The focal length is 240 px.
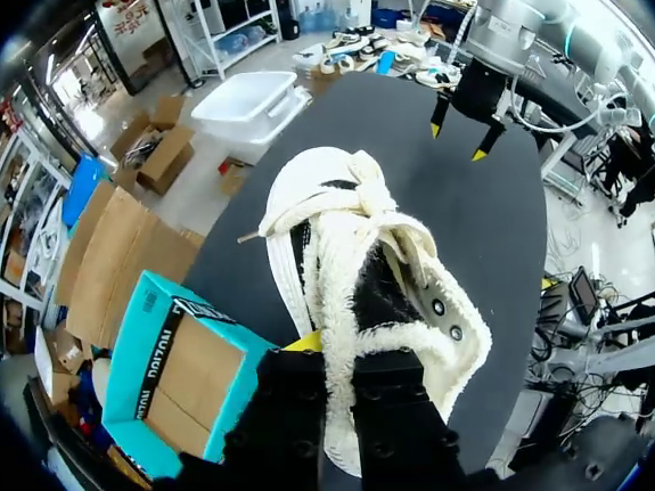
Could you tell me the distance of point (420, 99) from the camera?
1.914 feet

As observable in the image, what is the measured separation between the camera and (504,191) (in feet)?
1.44

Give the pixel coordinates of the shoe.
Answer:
(368, 280)

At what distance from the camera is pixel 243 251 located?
17.86 inches

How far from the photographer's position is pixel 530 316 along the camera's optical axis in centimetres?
33.1

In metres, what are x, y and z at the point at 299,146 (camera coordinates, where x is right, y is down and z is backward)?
(-0.071, -0.237, -0.542)

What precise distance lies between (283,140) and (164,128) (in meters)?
1.69

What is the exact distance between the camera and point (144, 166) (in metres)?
1.30

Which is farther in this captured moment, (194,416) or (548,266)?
(548,266)

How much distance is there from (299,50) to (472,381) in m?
3.41

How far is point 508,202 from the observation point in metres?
0.43

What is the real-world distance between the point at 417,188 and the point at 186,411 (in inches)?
26.11

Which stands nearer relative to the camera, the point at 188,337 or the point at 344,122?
the point at 188,337

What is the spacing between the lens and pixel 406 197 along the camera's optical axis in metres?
0.46

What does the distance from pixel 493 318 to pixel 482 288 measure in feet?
0.20

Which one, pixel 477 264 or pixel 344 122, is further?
pixel 344 122

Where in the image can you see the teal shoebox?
(169,354)

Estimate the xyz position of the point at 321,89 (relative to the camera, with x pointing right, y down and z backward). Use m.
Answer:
(-0.046, -0.918, -1.207)

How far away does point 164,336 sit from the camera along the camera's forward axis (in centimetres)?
35.0
